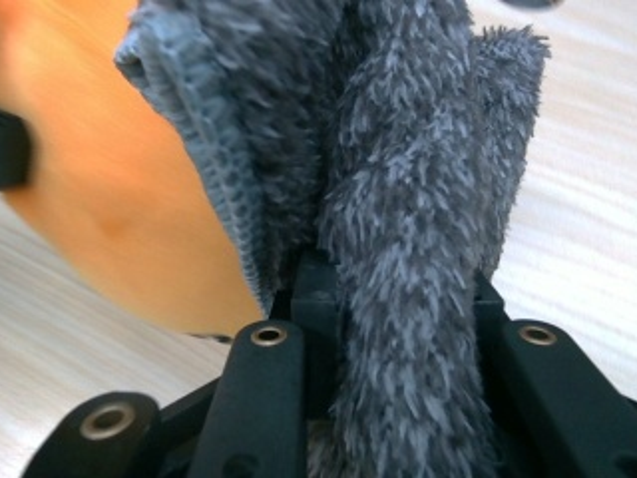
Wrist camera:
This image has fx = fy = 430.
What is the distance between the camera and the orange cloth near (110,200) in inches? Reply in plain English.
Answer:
About 4.5 inches from the camera.
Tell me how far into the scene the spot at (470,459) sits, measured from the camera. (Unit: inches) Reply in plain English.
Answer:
Its depth is about 2.4 inches.
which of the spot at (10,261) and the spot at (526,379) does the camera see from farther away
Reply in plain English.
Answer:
It would be the spot at (10,261).
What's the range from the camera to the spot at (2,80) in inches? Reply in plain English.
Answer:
Looks like 4.5 inches.
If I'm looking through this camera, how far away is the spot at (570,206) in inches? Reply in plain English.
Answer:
The depth is 8.0 inches.
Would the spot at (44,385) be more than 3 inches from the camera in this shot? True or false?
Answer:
True.
